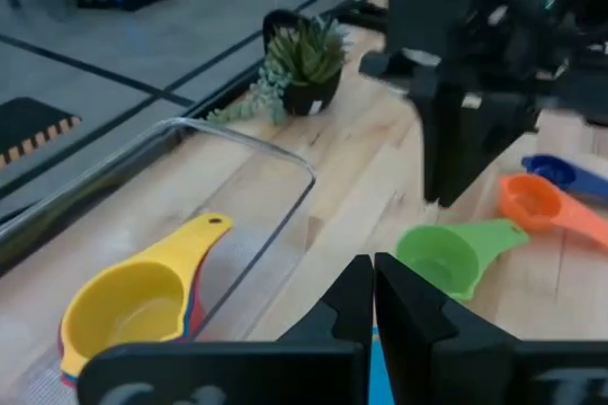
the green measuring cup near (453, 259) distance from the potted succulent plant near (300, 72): 11.0 inches
